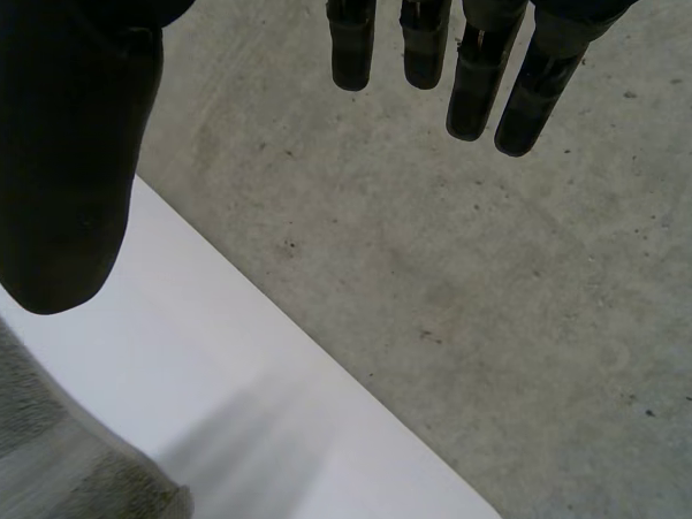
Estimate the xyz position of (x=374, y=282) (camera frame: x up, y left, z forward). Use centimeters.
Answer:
(-2.8, -3.6, 56.9)

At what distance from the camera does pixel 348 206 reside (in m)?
0.564

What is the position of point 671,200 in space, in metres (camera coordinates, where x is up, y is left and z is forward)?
(0.060, -0.334, 0.469)

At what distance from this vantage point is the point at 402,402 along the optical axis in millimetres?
580

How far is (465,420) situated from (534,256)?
0.216m

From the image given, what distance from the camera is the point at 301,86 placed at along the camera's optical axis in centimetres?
56.0

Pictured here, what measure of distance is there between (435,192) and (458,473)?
1.141 ft

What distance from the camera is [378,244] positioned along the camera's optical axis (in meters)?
0.561

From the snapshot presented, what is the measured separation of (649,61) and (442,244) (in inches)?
10.92

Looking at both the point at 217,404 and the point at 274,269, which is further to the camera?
the point at 274,269

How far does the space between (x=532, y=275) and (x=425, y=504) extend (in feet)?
0.899

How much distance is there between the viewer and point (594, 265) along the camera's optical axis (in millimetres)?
497

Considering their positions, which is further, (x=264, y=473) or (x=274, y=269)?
(x=274, y=269)

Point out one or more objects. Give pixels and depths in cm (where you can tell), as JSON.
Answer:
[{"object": "towel", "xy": [38, 462]}, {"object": "table", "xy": [235, 369], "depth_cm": 47.6}, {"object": "grey concrete", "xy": [487, 323], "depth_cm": 53.7}]

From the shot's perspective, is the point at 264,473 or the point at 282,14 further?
the point at 282,14

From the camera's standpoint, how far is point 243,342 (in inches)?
20.33

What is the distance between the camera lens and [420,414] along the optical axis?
22.64 inches

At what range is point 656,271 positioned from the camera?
48.1cm
